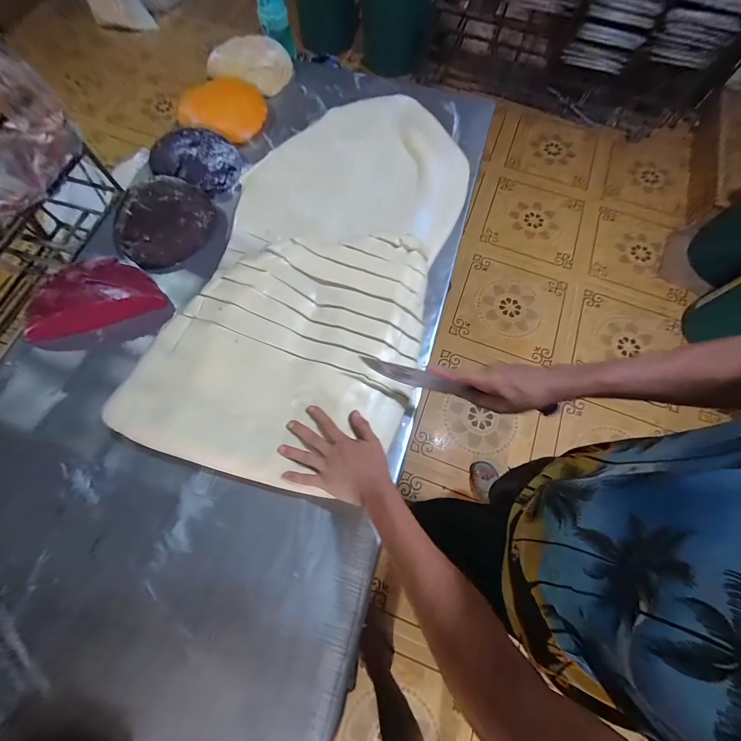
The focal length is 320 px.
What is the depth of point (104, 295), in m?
0.608
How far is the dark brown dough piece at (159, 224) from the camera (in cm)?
69.4
